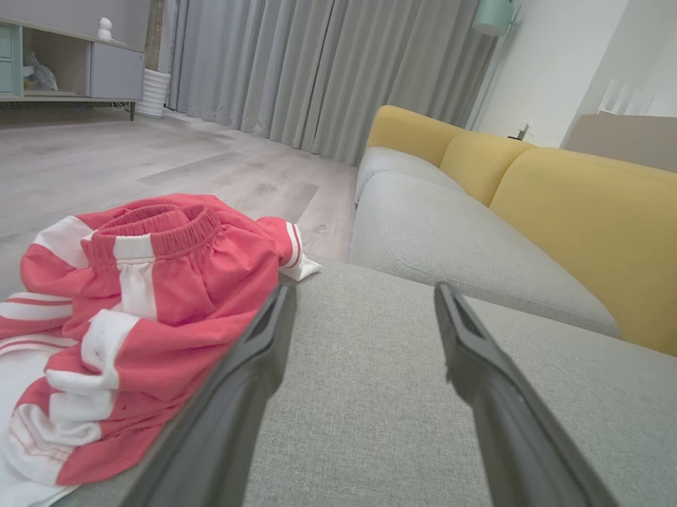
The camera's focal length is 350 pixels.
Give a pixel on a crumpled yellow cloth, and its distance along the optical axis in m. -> not in this picture
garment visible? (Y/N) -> Y
